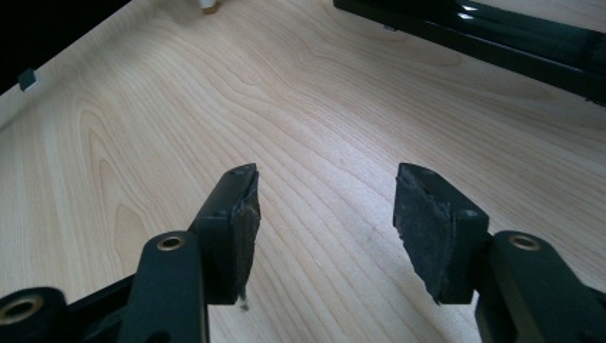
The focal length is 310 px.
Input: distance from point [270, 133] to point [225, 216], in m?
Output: 0.141 m
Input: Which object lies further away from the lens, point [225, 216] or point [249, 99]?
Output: point [249, 99]
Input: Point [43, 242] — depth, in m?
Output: 0.224 m
